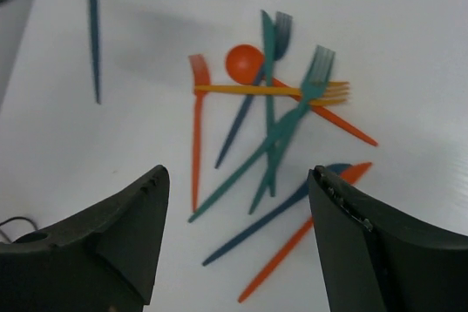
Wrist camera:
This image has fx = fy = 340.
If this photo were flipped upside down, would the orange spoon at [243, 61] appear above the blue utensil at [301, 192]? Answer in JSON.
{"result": "no"}
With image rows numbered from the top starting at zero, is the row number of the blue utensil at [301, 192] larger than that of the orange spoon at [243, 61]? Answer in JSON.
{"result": "yes"}
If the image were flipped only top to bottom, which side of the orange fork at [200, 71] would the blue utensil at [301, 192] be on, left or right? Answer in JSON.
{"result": "right"}
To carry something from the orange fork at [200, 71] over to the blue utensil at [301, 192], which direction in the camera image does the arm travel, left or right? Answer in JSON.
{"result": "right"}
